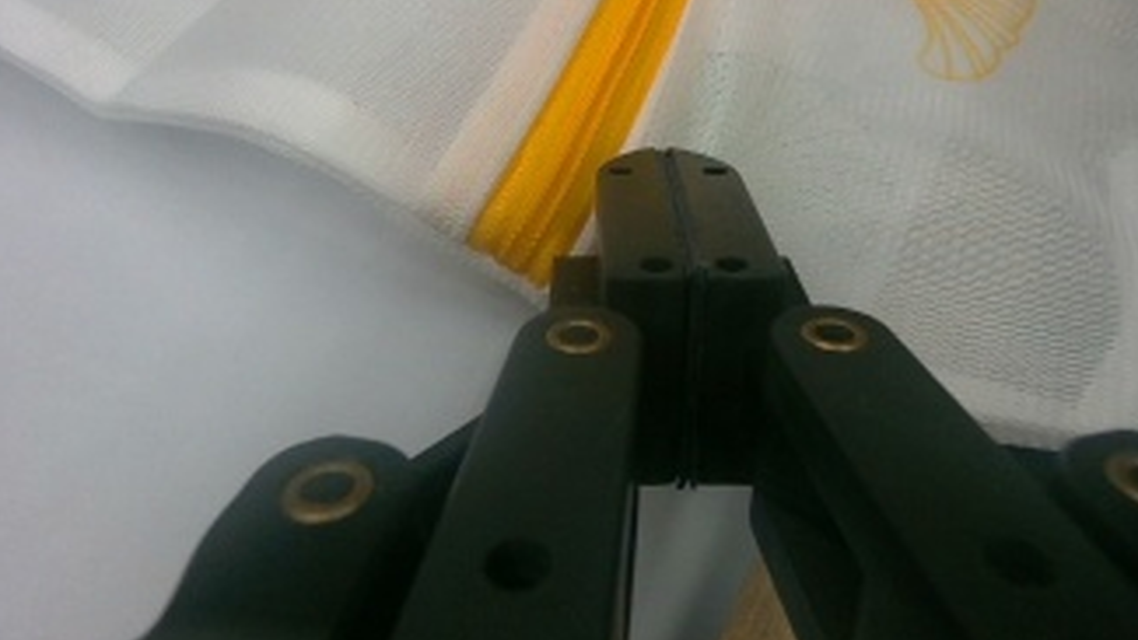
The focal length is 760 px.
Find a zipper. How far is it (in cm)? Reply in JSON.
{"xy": [537, 208], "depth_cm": 10.4}
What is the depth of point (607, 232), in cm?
8.6
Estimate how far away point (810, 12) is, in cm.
12.9
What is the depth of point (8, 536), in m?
0.098
